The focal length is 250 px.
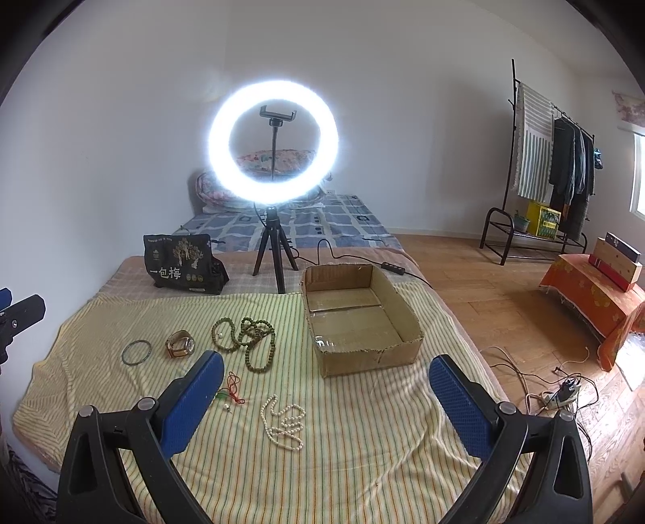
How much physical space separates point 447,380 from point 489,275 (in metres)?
1.667

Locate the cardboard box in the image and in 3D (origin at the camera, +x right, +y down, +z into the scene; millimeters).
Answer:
[365, 356], at (58, 108, 338)

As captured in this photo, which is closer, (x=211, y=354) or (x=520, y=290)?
(x=211, y=354)

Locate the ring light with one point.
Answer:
[273,141]

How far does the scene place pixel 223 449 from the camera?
0.811 ft

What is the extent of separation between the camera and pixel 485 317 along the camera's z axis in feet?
3.321

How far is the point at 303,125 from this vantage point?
1.489 meters

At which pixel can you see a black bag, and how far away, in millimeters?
[181, 264], 539 millimeters

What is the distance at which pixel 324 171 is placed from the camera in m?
0.494

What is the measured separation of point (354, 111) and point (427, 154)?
2.132ft

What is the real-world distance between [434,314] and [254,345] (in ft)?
1.222

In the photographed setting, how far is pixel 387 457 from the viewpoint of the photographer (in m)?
0.247

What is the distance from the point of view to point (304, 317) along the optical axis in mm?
494

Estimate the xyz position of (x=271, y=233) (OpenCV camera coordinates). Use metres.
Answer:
(-0.120, -0.106, 0.553)

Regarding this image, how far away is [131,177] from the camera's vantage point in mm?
657

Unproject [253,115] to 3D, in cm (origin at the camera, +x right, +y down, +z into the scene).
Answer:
(-49.6, -115.3, 140.6)

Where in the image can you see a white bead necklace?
[281,421]

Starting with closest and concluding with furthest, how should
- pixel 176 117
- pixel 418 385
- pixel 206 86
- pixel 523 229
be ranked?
pixel 418 385, pixel 176 117, pixel 206 86, pixel 523 229

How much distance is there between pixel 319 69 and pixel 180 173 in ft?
3.887

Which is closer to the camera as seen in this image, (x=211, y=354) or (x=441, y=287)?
(x=211, y=354)

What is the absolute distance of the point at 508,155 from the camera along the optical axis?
61.14 inches
